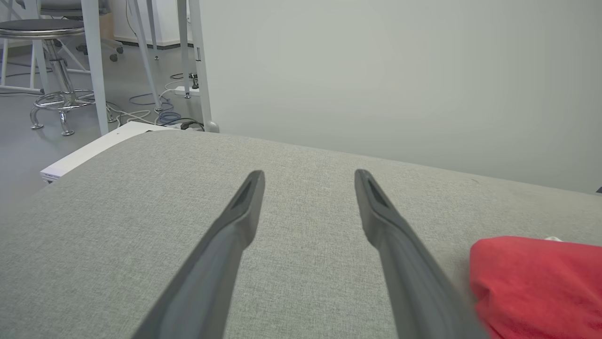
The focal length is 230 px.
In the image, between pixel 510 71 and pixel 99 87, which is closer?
pixel 510 71

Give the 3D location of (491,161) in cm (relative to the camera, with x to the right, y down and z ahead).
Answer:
(51.8, -0.2, 60.3)

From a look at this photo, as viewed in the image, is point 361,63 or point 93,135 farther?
point 93,135

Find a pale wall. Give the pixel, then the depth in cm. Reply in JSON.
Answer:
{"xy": [400, 70], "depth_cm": 52.9}

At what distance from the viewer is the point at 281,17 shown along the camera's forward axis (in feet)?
1.697

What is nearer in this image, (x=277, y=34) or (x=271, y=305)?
(x=271, y=305)

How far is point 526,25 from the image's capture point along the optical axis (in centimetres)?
43.1

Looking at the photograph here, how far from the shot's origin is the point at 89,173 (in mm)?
311

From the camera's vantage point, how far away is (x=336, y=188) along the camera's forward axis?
318mm

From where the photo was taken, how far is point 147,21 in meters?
2.166

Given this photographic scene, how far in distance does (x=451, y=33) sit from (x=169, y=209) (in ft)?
1.988

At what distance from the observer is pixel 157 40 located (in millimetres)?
2598

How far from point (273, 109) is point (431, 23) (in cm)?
42.1

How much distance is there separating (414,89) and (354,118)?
15.6cm

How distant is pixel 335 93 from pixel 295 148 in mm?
245

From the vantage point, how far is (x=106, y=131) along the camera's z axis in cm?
97.2

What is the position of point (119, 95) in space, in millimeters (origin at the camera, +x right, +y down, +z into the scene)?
(-1155, -427, 1436)

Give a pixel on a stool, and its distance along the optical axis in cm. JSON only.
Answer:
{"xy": [51, 56], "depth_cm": 95.5}

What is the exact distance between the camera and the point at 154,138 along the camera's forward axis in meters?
0.407
